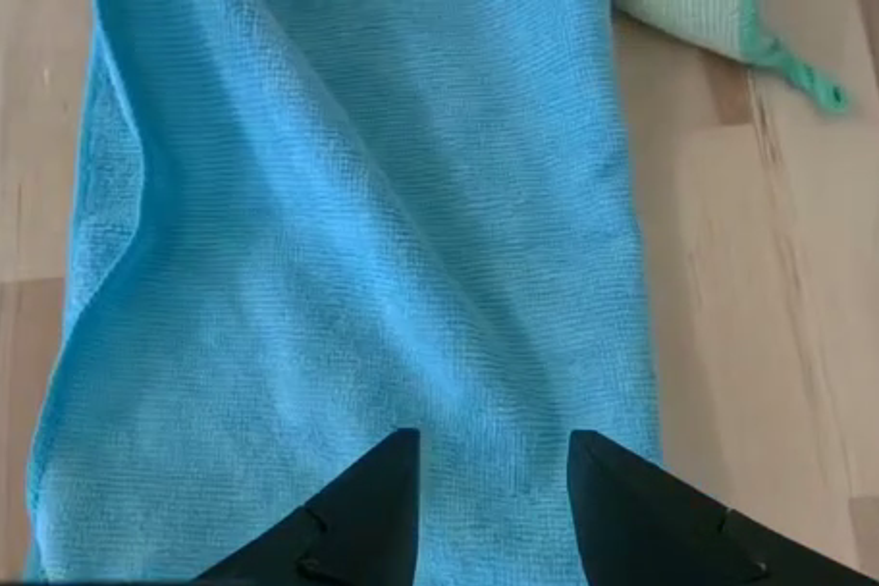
Across and up/down, how far is the sage towel at x=733, y=35 from where the TCP is pointing in cm? No need to be exact. Leave out the unit. Count left and down as positive. -> -8, -8
Please report the distance between the lens and the sage towel at x=733, y=35. Report lengths in cm. No need to be exact. Leave out the unit. -> 21
